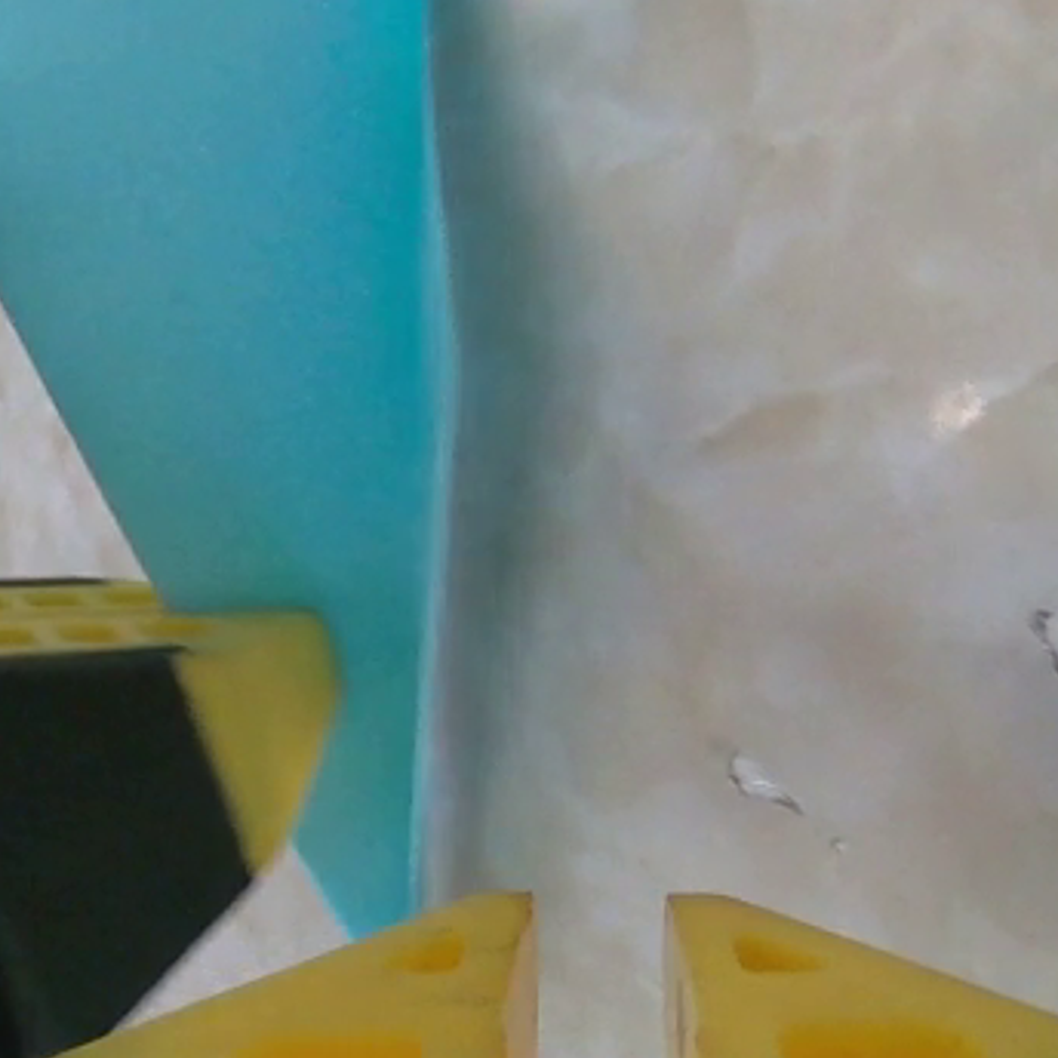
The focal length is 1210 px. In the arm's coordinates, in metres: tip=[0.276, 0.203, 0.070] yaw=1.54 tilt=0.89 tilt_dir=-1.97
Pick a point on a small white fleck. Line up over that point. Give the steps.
Small white fleck: at (748, 773)
Where the gripper would land: (1013, 758)
Gap right in the picture ~ -0.038 m
Gap up in the picture ~ -0.013 m
Picture right, in the arm's axes = (cos(yaw), sin(yaw)) = (cos(1.54), sin(1.54)) = (0.031, 1.000)
Picture up, in the arm's axes = (-sin(yaw), cos(yaw)) = (-1.000, 0.031)
Move = gap right * picture right + gap up * picture up = -0.038 * (0.031, 1.000) + (-0.013) * (-1.000, 0.031) = (0.012, -0.038) m
Target = tip + move = (0.276, 0.203) + (0.012, -0.038) = (0.288, 0.165) m
Length of the move = sqrt(0.012**2 + (-0.038)**2) = 0.040 m
Lined up before moving (within 0.02 m)? 0.040 >= 0.02, so no
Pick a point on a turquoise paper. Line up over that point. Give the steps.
Turquoise paper: at (207, 284)
Where the gripper would land: (1013, 758)
Gap right in the picture ~ -0.110 m
Gap up in the picture ~ 0.052 m
Picture right, in the arm's axes = (cos(yaw), sin(yaw)) = (cos(1.54), sin(1.54)) = (0.031, 1.000)
Picture up, in the arm's axes = (-sin(yaw), cos(yaw)) = (-1.000, 0.031)
Move = gap right * picture right + gap up * picture up = -0.110 * (0.031, 1.000) + 0.052 * (-1.000, 0.031) = (-0.055, -0.108) m
Target = tip + move = (0.276, 0.203) + (-0.055, -0.108) = (0.221, 0.095) m
Length of the move = sqrt((-0.055)**2 + (-0.108)**2) = 0.121 m
Lined up before moving (within 0.02 m)? 0.121 >= 0.02, so no
